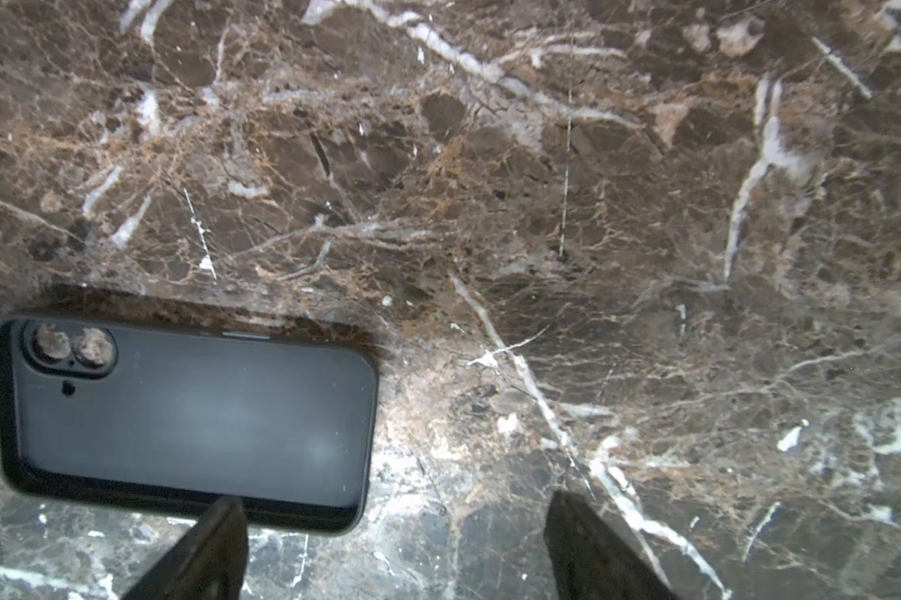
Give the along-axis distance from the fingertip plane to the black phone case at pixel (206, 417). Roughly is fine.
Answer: approximately 6 cm
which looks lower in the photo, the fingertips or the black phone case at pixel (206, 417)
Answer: the fingertips
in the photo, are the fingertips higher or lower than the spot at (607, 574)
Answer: higher
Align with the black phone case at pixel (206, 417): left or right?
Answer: left
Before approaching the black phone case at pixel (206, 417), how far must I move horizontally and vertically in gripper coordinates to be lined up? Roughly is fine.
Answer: left: 8 cm, down: 3 cm
